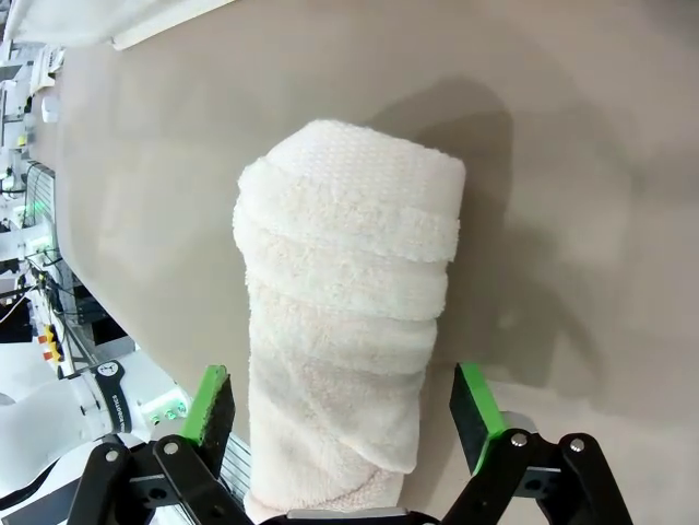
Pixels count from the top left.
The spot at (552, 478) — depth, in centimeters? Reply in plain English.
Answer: 8.5 cm from the camera.
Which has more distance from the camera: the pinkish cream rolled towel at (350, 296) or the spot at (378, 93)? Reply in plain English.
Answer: I think the spot at (378, 93).
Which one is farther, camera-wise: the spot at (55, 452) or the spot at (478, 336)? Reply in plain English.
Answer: The spot at (55, 452) is deeper.
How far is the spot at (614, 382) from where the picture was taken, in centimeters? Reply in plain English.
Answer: That's 12.2 cm.
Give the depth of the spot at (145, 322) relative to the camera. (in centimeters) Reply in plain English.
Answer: Close to 35.2 cm.
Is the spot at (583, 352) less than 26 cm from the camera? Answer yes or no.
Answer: Yes.
